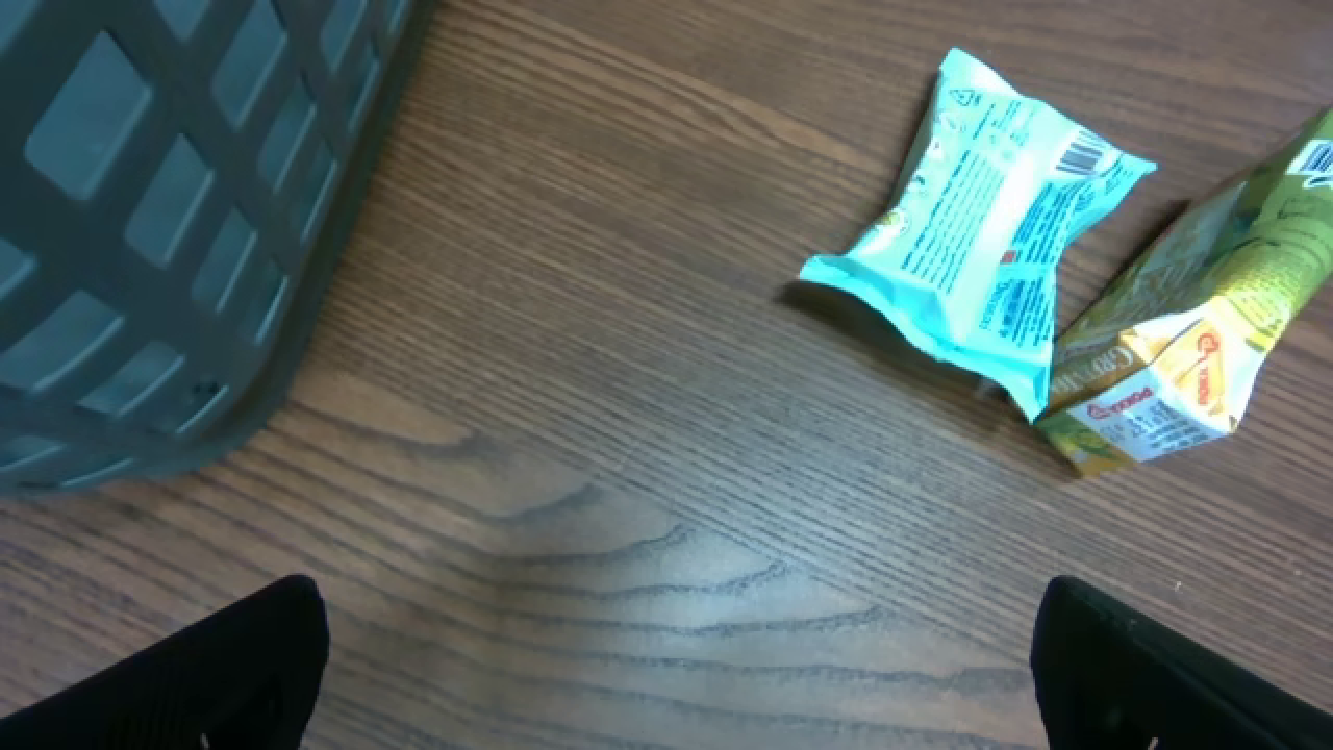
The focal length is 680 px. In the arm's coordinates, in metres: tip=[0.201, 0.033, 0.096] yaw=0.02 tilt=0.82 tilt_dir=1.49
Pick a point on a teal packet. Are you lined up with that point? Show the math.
Teal packet: pixel (1015, 178)
Spot straight below the gripper: (623, 623)
Error right in the image ≈ 0.128 m
Error up in the image ≈ 0.144 m
Image right, in the arm's axes = (cos(yaw), sin(yaw)) = (cos(0.02), sin(0.02)) = (1.000, 0.020)
Image up, in the arm's axes = (-sin(yaw), cos(yaw)) = (-0.020, 1.000)
Move = error right × image right + error up × image up = 0.128 × (1.000, 0.020) + 0.144 × (-0.020, 1.000) = (0.125, 0.147) m
New position = tip + move = (0.201, 0.033) + (0.125, 0.147) = (0.326, 0.180) m
Length of the move = √(0.125² + 0.147²) = 0.193 m
Lined up (within 0.02 m)? 0.193 ≥ 0.02, so no
